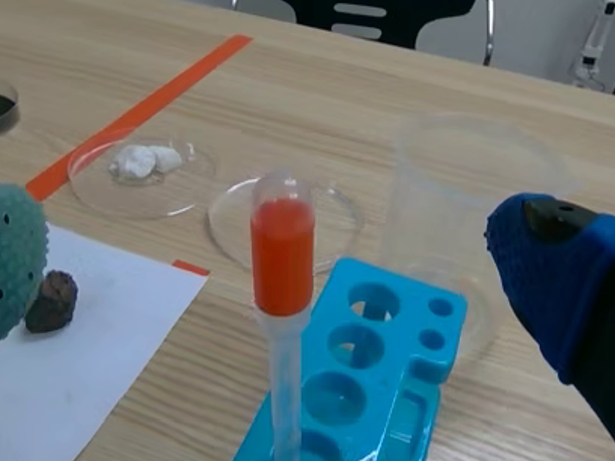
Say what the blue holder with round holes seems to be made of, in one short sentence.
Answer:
The blue holder seems to be made of plastic.
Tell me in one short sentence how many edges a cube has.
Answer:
A cube has 12 edges.
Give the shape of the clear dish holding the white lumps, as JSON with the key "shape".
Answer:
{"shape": "round"}
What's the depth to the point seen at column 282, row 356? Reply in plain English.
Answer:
Looks like 12.9 cm.
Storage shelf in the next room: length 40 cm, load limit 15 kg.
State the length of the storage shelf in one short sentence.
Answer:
The storage shelf is 40 cm long.
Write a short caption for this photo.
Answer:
Lab items on a wooden table
